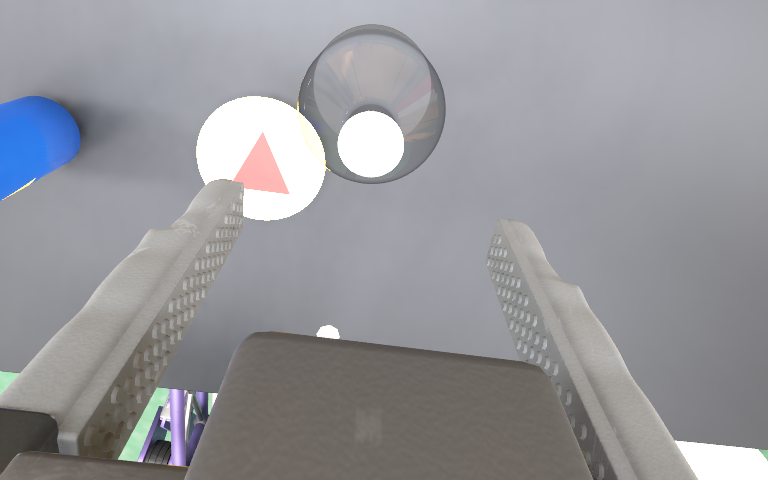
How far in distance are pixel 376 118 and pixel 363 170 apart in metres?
0.026

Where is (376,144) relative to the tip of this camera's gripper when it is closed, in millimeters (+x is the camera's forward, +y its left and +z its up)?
(78, -1, 40)

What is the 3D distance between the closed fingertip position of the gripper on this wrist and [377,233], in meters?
0.286

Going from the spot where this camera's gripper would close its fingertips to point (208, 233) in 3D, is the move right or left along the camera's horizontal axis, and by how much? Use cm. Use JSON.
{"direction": "left", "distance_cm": 3.9}

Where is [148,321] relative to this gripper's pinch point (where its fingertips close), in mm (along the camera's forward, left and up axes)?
(-71, 39, -21)

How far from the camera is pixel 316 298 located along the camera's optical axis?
482 millimetres

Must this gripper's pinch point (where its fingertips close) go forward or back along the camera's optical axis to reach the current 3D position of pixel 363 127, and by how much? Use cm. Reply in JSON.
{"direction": "forward", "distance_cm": 7.5}

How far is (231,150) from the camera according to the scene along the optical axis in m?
0.417

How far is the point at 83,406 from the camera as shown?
7.8cm

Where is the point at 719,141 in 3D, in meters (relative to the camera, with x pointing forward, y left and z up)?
(0.423, -0.274, 0.081)

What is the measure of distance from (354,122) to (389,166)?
0.089ft

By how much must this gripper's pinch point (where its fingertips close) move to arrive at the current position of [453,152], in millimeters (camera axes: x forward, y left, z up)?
(255, -62, 66)

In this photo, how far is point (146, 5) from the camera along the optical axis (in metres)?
0.373

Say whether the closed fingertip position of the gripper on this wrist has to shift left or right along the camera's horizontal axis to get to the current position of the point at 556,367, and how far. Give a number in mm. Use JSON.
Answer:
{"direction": "right", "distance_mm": 41}

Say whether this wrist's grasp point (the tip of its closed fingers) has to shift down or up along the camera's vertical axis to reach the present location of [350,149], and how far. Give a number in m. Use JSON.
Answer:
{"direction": "up", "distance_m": 0.038}

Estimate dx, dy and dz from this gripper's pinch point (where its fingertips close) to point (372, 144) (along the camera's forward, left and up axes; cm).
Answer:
(7.8, 0.1, 4.0)

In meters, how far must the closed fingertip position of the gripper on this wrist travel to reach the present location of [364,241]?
0.290

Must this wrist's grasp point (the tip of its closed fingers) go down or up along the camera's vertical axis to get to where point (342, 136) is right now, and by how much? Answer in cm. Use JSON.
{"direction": "up", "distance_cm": 4.4}

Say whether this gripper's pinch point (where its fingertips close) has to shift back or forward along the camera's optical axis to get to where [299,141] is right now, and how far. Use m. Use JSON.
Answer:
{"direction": "forward", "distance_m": 0.247}

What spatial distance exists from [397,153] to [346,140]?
0.082 feet
